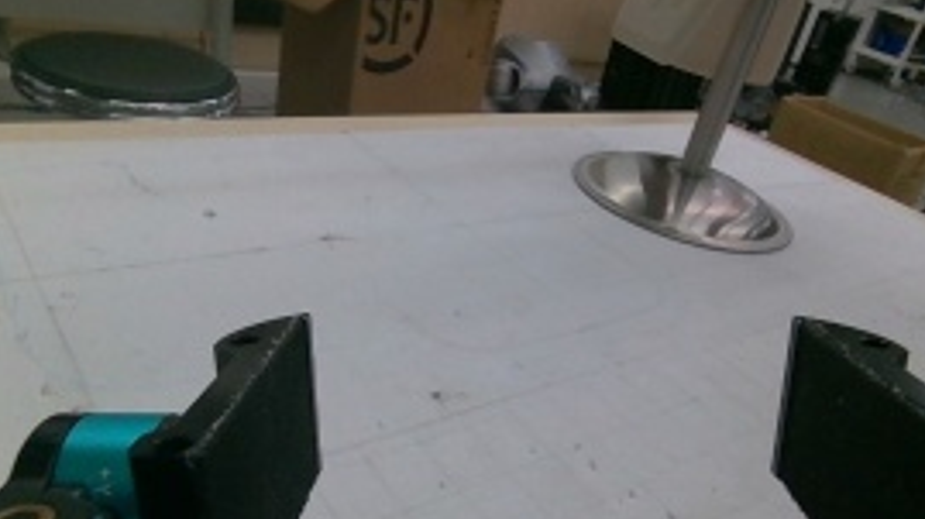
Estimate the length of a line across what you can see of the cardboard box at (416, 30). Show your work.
Physical span: about 54.7 cm
Opposite edges: (283, 30), (493, 30)
Apparent span = 493 - 283 = 210 px
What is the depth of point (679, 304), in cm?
37.0
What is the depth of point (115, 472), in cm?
7.6
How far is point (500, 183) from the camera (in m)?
0.45
